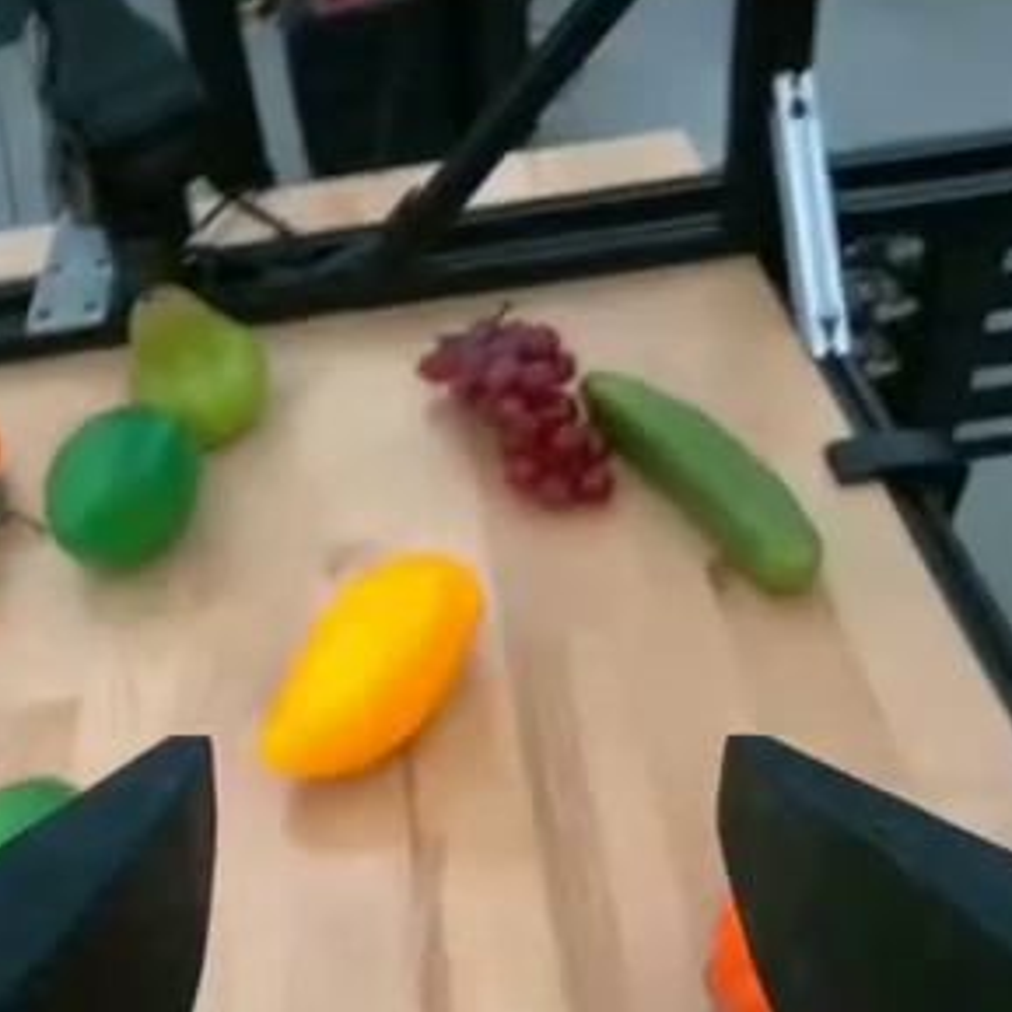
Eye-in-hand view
Query: Does nudging the orange-yellow oval fruit at <376, 667> on its left side, as the camera sees it, move it farther or closer, relative to the cucumber?
Result: closer
Query: If the cucumber and the orange-yellow oval fruit at <376, 667> swapped places, which one would move rightward in the picture, the cucumber or the orange-yellow oval fruit at <376, 667>?
Result: the orange-yellow oval fruit
Query: With y growing downward, would a filter keeping objects whose y is greater than the y of the orange-yellow oval fruit at <376, 667> keep the cucumber?
Result: no
